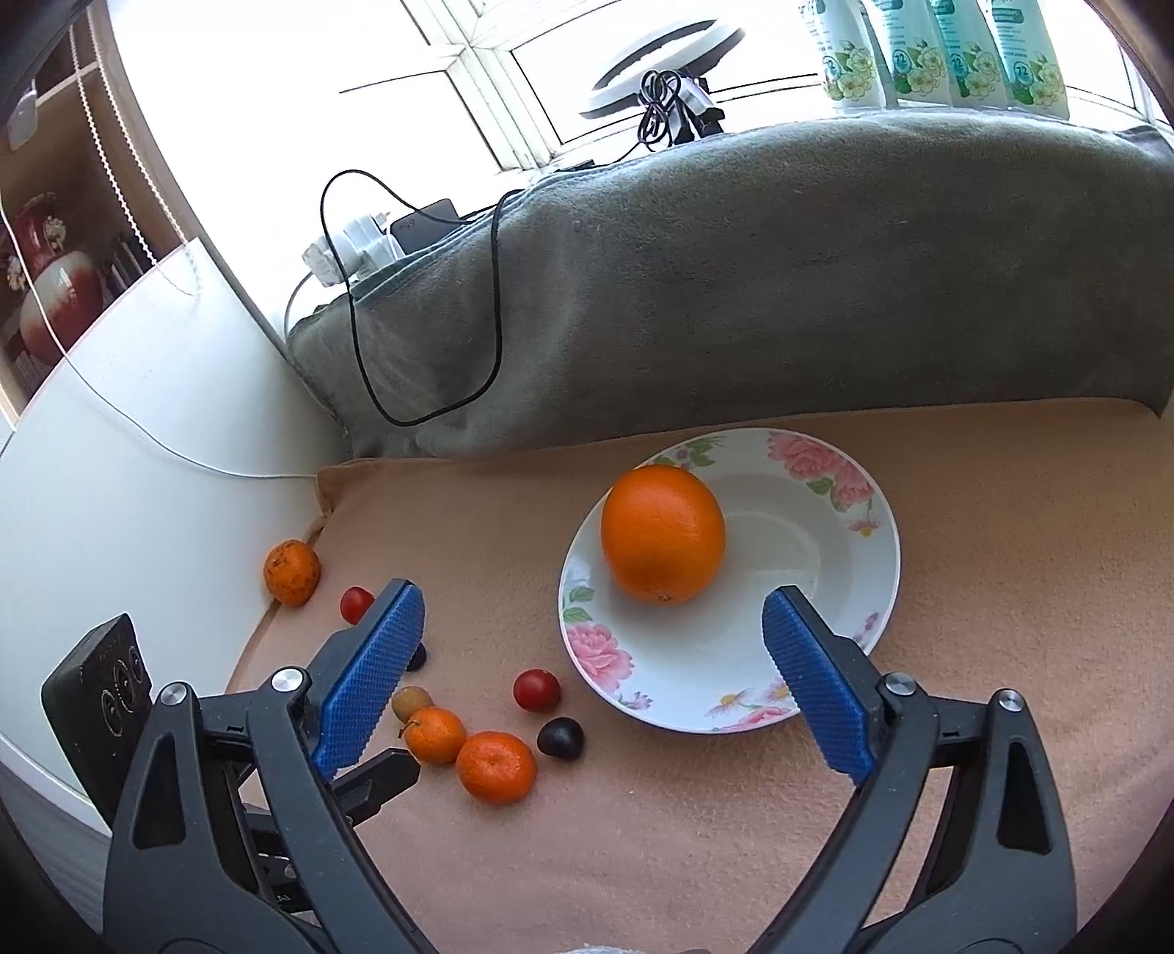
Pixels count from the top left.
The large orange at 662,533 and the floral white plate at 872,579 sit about 0.104 metres from each other.
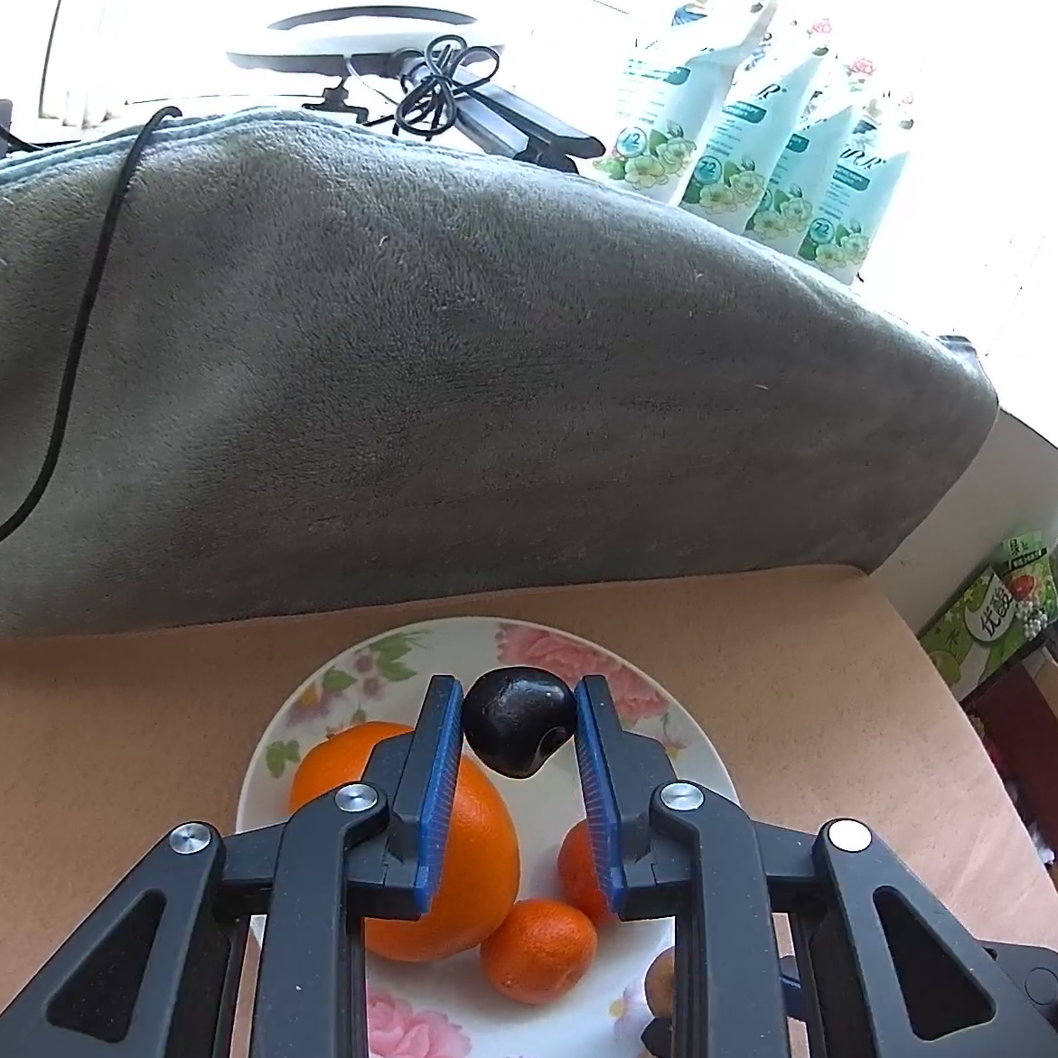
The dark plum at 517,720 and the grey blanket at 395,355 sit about 0.100 metres from each other.
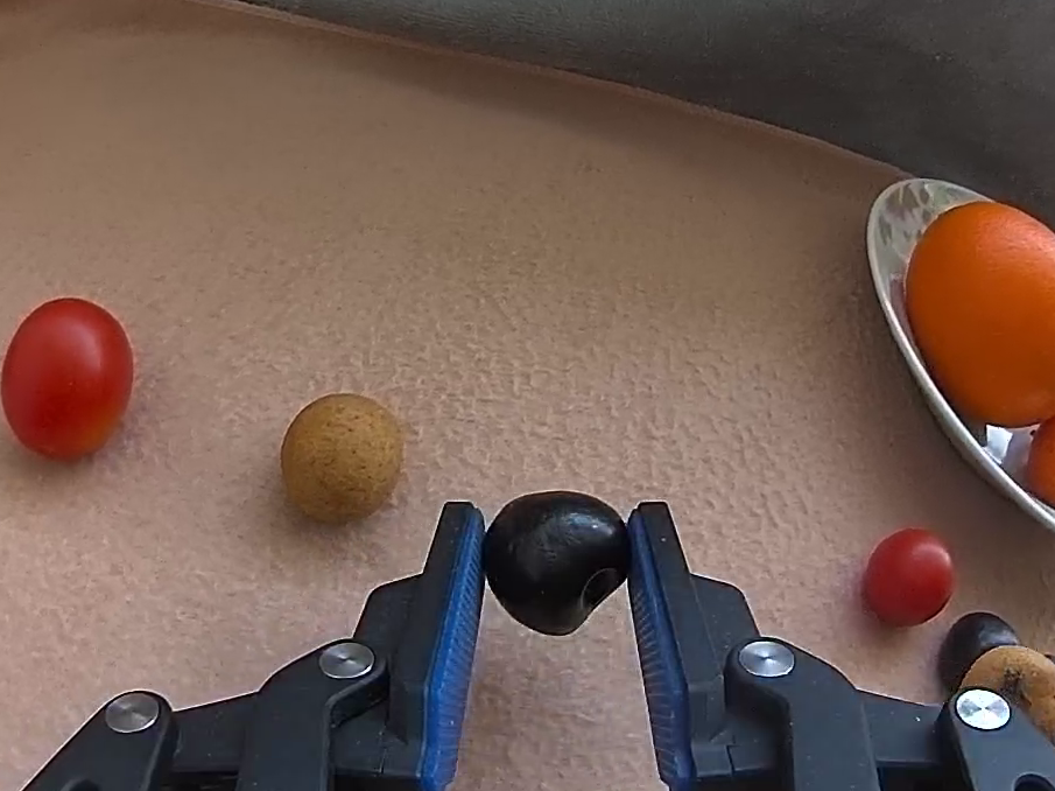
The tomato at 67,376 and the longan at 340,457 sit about 0.059 metres from each other.
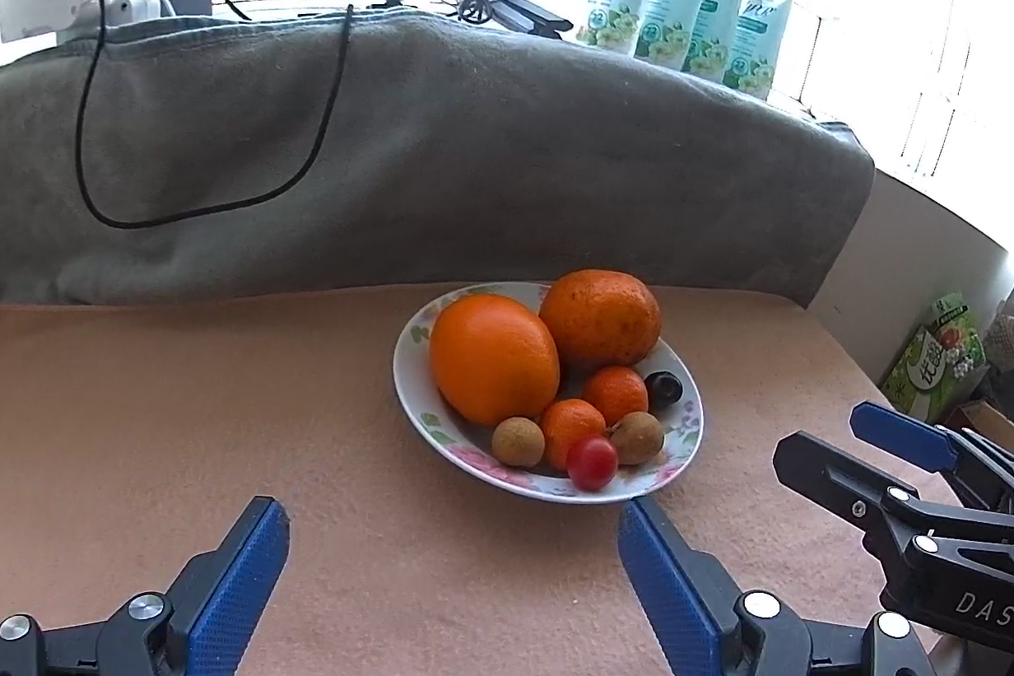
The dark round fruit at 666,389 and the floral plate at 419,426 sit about 0.142 metres from each other.
